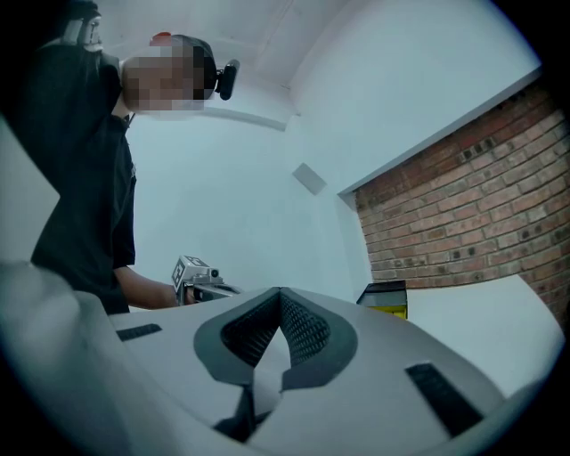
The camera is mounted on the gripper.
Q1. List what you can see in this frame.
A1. A person in a dark shirt with a head-mounted device, a handheld device with a marker cube, gripper jaws, a black and yellow object, white walls and a brick wall.

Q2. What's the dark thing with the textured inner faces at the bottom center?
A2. It's the pair of gripper jaws, dark with ridged inner surfaces.

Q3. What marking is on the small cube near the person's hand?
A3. black and white square marker pattern

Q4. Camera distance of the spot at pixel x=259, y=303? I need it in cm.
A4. 8.4cm

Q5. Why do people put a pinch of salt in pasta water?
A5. It seasons the pasta as it cooks so it doesn't taste bland.

